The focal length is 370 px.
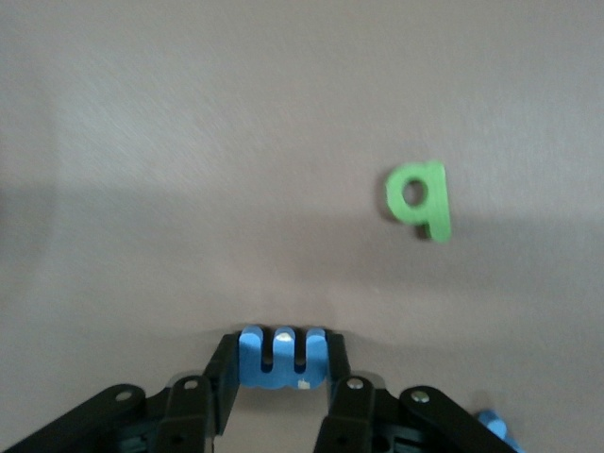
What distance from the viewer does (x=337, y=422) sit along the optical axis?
0.092 metres

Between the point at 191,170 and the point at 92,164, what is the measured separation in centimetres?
4.2

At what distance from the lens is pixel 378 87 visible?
5.79 inches

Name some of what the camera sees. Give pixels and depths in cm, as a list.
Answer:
- held blue letter (281, 357): 14.7 cm

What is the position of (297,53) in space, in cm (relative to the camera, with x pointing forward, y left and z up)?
(14.6, 0.3, 7.1)

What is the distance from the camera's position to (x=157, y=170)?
152mm

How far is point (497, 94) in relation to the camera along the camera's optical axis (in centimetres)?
14.6

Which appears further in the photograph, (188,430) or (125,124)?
(125,124)

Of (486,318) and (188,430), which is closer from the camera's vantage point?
(188,430)

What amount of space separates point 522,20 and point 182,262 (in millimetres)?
169

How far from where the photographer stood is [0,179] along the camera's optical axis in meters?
0.154

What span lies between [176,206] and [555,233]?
160 millimetres

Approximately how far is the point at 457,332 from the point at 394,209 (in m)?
0.062

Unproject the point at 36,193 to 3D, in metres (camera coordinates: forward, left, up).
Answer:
(0.155, 0.115, 0.016)

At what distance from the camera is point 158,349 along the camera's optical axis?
0.161 meters

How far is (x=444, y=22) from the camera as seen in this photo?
0.472ft

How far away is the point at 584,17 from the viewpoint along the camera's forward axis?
0.143 meters
